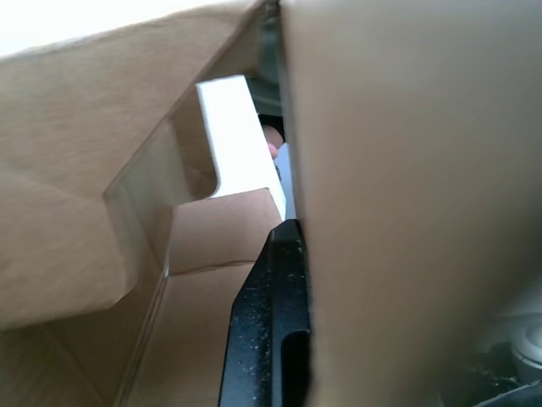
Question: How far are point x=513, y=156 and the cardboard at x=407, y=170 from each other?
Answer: 1.2 centimetres

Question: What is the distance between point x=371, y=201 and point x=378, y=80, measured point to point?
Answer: 1.9 centimetres

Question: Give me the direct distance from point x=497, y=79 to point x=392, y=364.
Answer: 4.1 centimetres

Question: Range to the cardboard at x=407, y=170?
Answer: 4.7 centimetres

